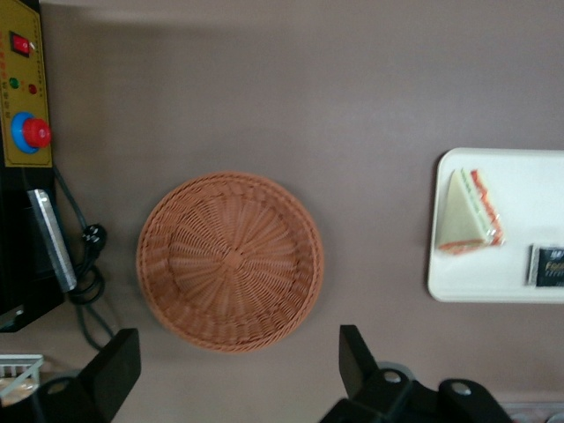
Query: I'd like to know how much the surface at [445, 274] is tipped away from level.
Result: 1 degree
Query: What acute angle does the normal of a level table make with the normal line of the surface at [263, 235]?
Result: 1 degree
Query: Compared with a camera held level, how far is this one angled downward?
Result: 83 degrees
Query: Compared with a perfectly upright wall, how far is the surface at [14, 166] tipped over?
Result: 1 degree
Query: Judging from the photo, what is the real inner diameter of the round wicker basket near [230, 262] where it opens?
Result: 10.8 in
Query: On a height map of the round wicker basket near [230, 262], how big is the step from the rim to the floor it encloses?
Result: 1.8 in
